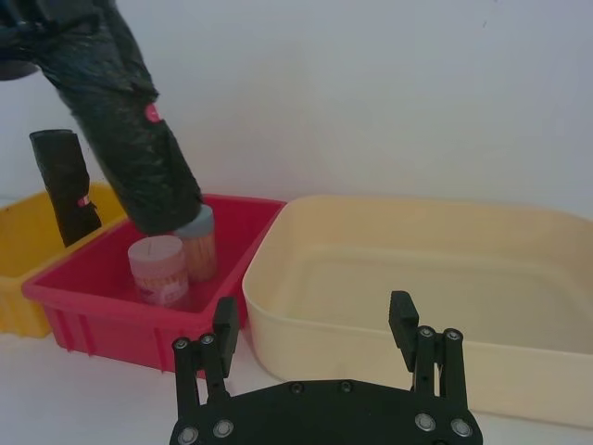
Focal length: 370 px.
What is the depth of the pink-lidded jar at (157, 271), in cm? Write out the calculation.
Real span: about 4.7 cm
Opposite edges: (133, 276), (186, 267)
Span in the image = sqrt((186 - 133)^2 + (276 - 267)^2) = 54 px
Distance = focal length * real span / span in the image = 370 * 4.7 / 54 = 32.2 cm
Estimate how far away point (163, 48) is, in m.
0.50
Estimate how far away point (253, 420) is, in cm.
10.3
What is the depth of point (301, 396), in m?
0.11
